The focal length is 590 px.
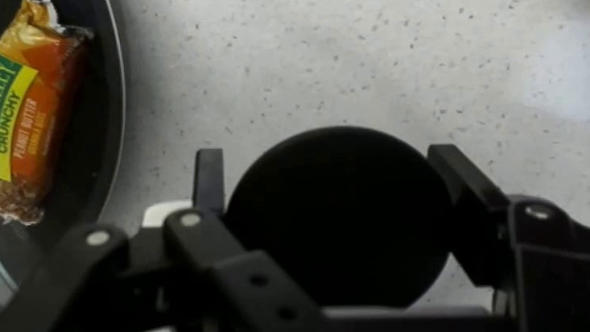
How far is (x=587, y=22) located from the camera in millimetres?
291

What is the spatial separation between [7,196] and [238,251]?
237mm

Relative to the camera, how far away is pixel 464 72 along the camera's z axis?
301mm

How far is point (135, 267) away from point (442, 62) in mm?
223

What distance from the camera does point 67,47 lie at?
0.27 meters

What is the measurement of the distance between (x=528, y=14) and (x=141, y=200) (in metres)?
0.22

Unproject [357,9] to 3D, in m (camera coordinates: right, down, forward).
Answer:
(0.030, -0.077, 0.287)

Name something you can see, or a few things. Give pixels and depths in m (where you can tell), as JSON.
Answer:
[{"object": "clear glass lid", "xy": [383, 10]}, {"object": "Nature Valley bar", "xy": [20, 111], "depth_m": 0.279}]

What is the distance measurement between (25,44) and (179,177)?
10.9cm

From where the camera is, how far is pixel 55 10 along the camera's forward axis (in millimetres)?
276

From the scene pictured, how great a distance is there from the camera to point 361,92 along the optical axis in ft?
1.00

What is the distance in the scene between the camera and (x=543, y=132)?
1.029 ft

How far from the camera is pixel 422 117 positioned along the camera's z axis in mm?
311

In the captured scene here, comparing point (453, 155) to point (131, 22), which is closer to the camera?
point (453, 155)

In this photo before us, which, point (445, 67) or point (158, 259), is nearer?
point (158, 259)

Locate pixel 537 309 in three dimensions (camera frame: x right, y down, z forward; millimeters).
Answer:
(34, 20, 92)

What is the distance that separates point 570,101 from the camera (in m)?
0.31

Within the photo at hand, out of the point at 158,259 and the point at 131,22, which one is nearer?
the point at 158,259
